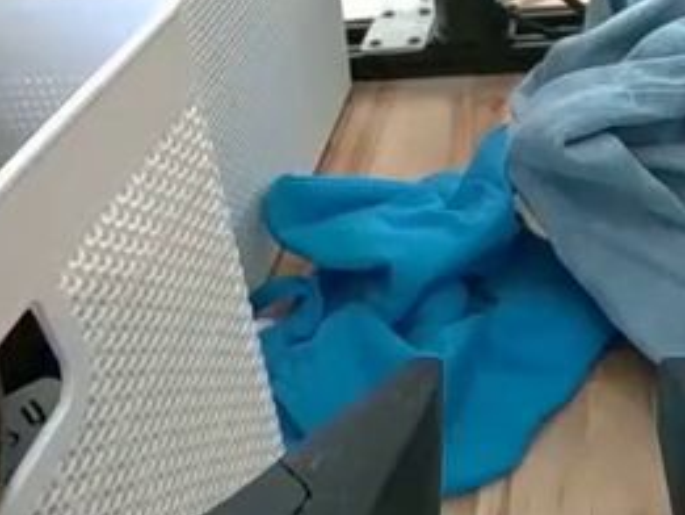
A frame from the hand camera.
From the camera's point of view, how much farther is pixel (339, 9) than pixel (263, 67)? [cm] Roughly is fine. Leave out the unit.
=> 15
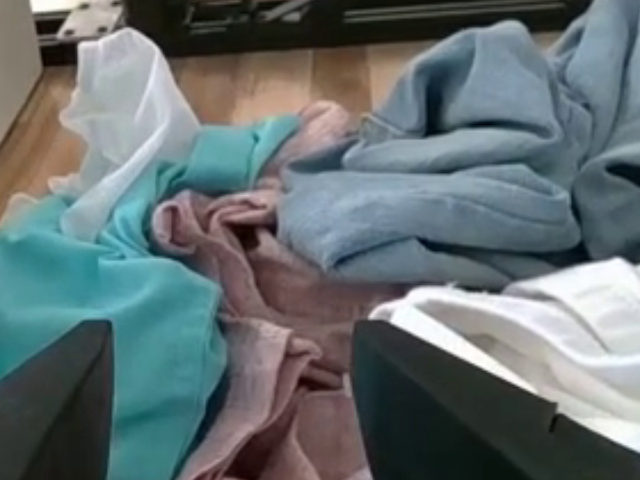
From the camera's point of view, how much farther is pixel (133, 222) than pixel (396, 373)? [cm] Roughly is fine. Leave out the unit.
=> 18
